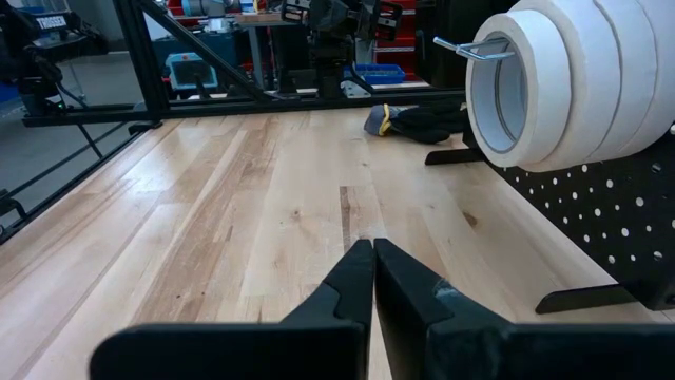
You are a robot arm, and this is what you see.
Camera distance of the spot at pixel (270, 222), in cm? 37.4 centimetres
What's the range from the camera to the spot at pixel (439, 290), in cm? 7.0 centimetres
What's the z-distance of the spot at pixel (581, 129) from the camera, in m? 0.192 metres
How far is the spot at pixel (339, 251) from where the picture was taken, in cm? 32.8 centimetres
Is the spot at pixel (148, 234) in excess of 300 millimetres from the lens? yes
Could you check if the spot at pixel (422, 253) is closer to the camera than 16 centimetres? no
